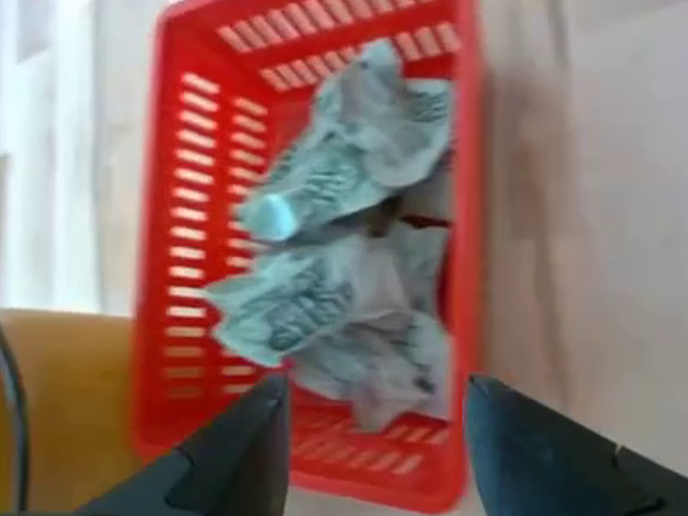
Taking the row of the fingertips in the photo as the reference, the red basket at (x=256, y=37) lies above it.
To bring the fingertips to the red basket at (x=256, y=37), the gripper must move 3.6 cm to the left, 7.5 cm up and 11.7 cm forward.
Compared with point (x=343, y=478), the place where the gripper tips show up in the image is higher.
